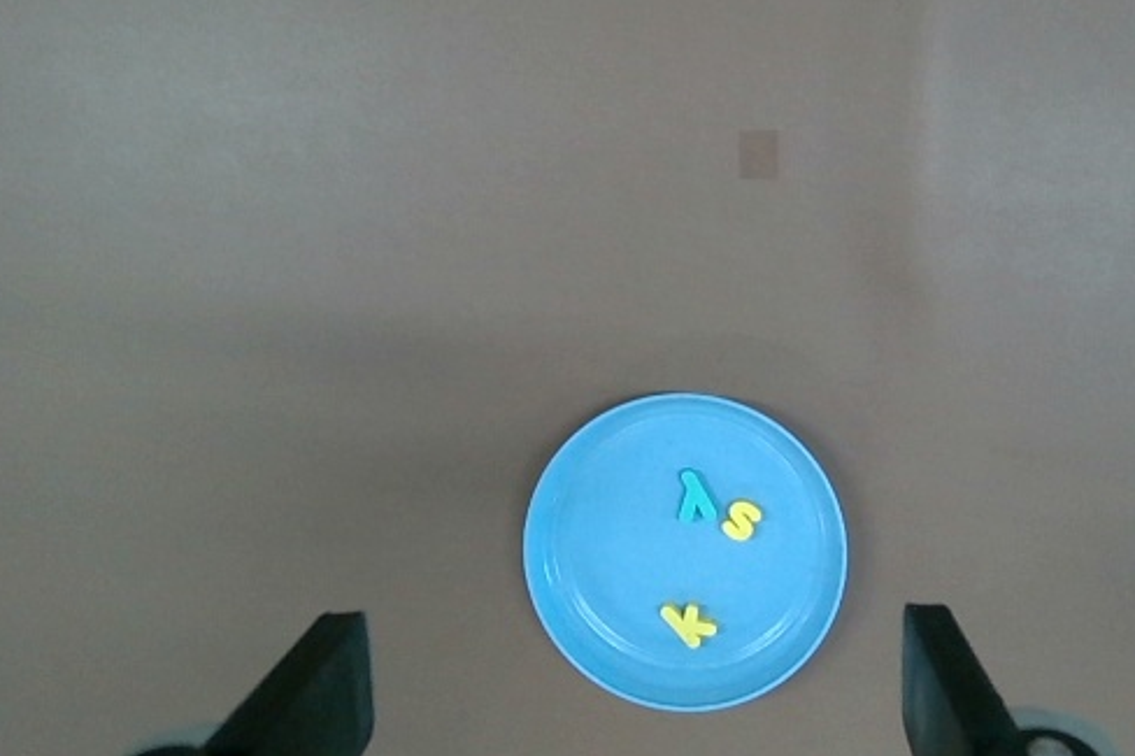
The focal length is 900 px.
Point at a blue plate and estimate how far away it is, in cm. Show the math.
Pixel: (615, 564)
Edges: (524, 552), (845, 552)
Apparent size = 845 - 524 = 321 px
Actual size ≈ 19.7 cm
Distance from the camera = focal length · actual size / apparent size = 900 · 19.7 / 321 = 55.2 cm
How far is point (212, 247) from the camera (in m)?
0.578
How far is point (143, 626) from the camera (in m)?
0.596
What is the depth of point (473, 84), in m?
0.562
